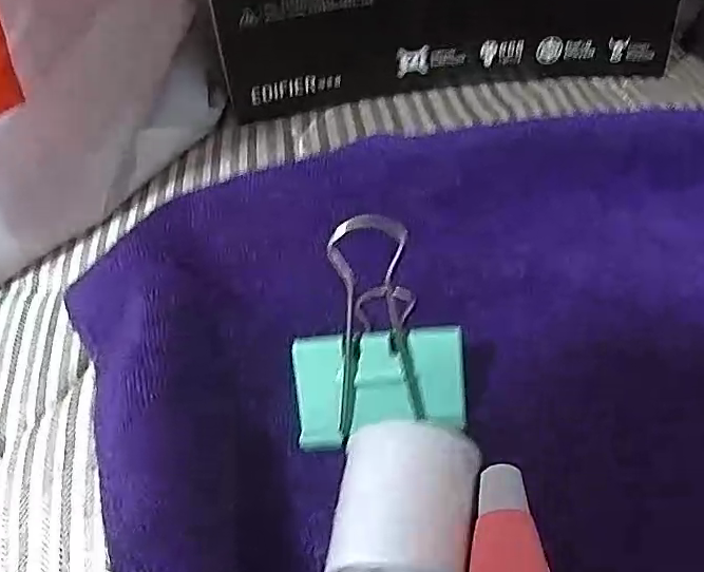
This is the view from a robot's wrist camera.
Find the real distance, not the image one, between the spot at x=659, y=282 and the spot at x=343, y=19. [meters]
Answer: 0.171 m
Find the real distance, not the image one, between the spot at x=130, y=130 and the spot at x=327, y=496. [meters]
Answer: 0.175 m
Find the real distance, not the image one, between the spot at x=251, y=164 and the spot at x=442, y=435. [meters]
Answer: 0.176 m
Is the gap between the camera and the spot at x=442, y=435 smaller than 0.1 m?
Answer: nope
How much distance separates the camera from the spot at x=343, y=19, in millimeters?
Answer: 265 mm
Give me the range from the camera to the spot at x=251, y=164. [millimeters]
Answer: 272 mm
